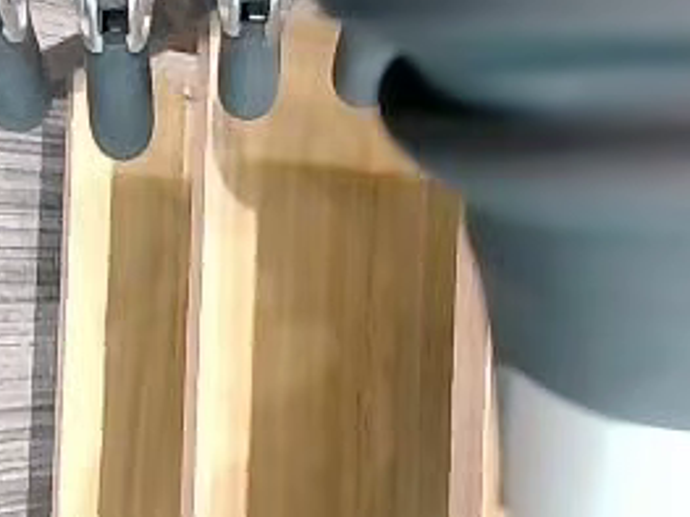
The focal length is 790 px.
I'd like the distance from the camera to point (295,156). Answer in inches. About 14.9 inches
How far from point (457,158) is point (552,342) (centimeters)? About 1.6 centimeters
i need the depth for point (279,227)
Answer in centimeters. About 37.9 centimeters
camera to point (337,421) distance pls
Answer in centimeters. About 40.4 centimeters
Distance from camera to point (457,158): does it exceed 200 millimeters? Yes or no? No
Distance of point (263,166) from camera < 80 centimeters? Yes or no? Yes
